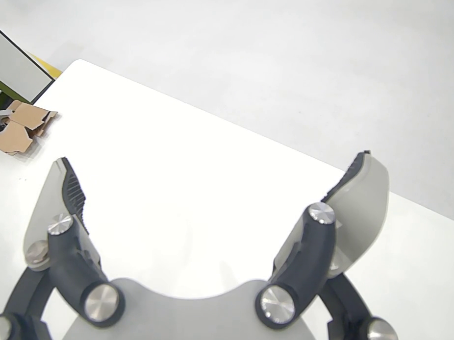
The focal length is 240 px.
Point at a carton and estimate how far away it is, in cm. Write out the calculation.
Pixel: (19, 130)
Edges: (6, 153), (35, 106)
Size in pixels = √((35 - 6)² + (153 - 106)²) = 55 px
Actual size ≈ 14.0 cm
Depth = focal length × actual size / size in pixels = 240 × 14.0 / 55 = 61.1 cm
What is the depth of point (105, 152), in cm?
49.3
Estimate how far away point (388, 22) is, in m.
1.161
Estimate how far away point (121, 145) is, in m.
0.486
